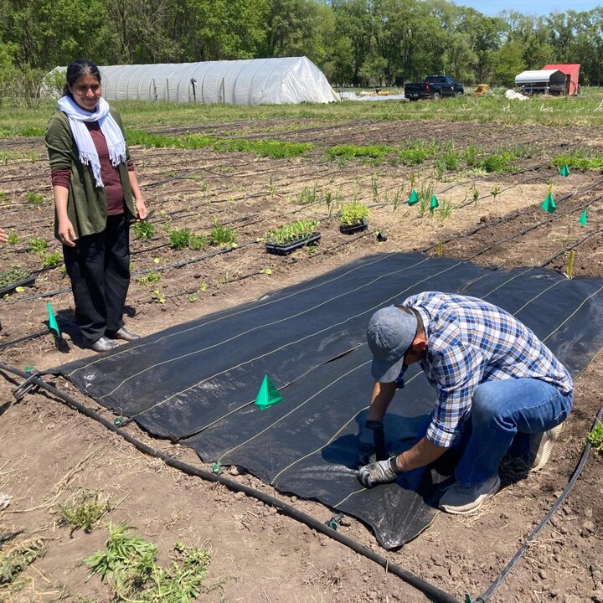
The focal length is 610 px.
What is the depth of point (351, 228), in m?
7.215
